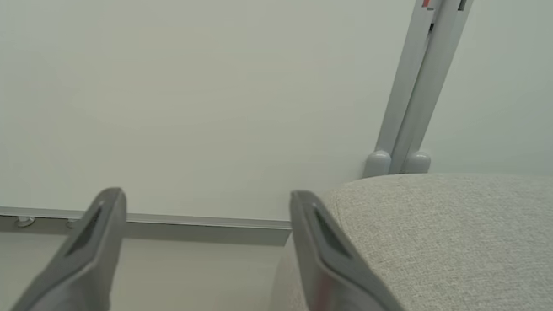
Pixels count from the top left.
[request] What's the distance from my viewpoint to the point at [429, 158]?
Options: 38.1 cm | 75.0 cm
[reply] 75.0 cm
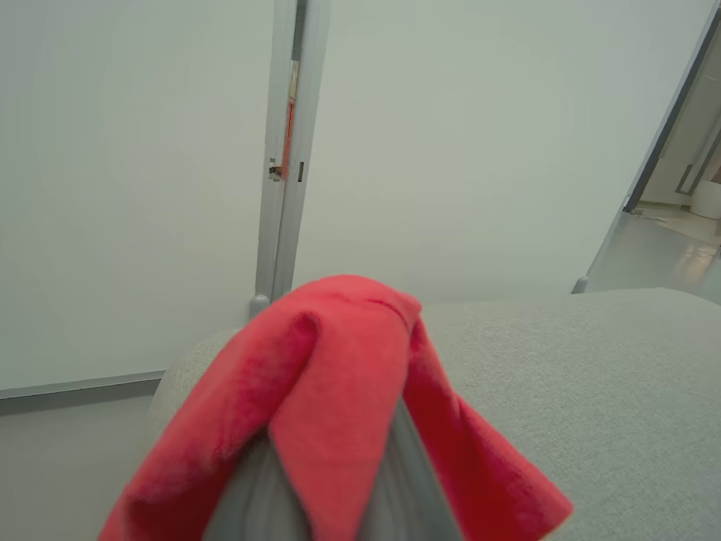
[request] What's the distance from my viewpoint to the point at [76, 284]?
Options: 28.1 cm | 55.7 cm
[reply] 55.7 cm
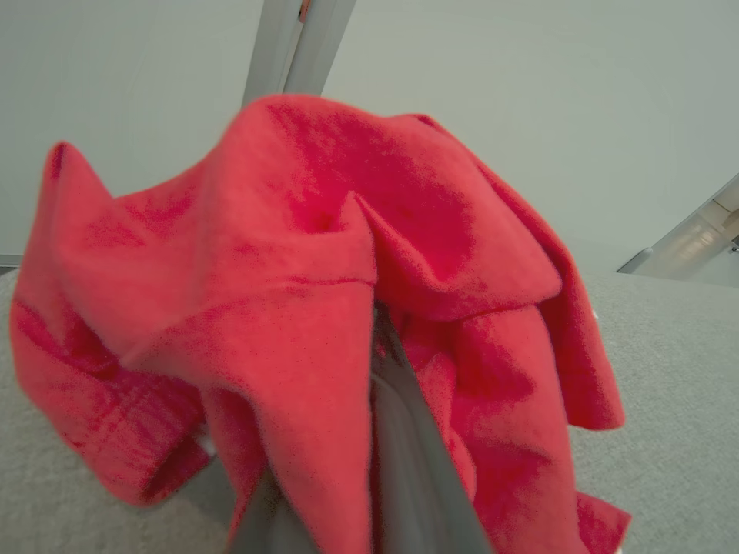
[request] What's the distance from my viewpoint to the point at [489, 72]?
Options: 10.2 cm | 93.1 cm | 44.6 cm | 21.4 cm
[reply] 44.6 cm
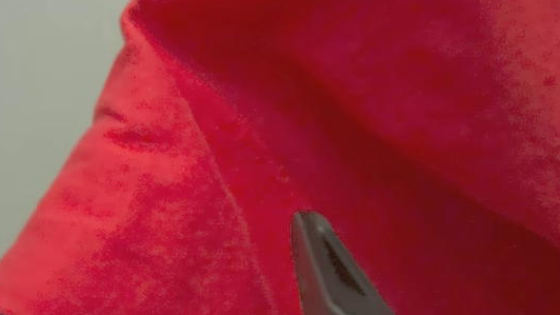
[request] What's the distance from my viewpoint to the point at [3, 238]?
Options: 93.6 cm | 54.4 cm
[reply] 54.4 cm
